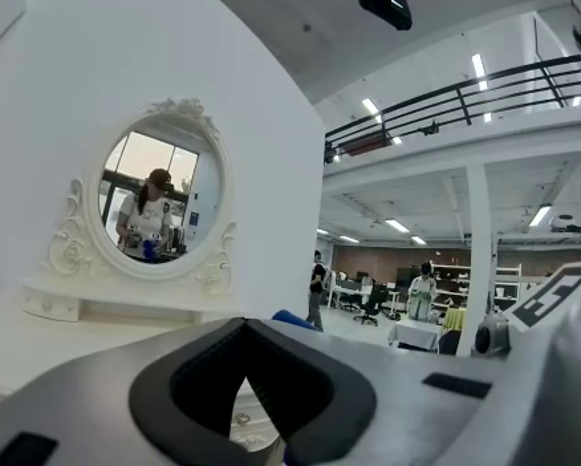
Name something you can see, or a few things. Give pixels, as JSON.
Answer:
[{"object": "oval mirror", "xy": [155, 197]}]

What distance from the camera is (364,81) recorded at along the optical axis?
154.04 inches

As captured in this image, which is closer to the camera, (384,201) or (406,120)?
(406,120)

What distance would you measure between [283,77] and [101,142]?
1.100m

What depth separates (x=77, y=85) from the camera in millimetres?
346

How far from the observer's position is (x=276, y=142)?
99.8 centimetres

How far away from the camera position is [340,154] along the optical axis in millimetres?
3873

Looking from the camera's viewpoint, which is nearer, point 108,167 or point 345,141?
point 108,167

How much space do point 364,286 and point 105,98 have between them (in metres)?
6.830

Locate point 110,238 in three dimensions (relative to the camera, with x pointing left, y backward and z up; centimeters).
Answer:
(56.9, -48.5, -2.5)

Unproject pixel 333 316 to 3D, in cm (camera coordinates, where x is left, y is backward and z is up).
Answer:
(-126.8, -560.6, -235.6)

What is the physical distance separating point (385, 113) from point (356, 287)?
191.51 inches

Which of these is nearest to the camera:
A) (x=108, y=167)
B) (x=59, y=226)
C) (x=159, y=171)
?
(x=59, y=226)

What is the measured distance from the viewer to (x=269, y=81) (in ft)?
3.222

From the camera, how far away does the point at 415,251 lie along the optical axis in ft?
20.784

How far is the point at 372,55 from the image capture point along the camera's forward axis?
3.143 m

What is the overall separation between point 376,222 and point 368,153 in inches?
108.25

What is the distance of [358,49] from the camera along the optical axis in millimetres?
3221
